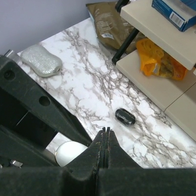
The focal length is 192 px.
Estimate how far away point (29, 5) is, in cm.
63.1
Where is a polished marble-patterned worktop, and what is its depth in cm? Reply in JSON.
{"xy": [89, 73], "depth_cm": 66.0}
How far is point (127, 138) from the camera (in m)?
0.562
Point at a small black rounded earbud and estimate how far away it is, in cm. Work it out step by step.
Location: (125, 117)
Edges: (116, 111), (134, 123)
Size in pixels = √((134 − 116)² + (123 − 111)²) = 22 px
True size ≈ 6.5 cm
Distance = focal length × true size ÷ size in pixels = 192 × 6.5 ÷ 22 = 56.7 cm
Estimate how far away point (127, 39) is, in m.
0.636
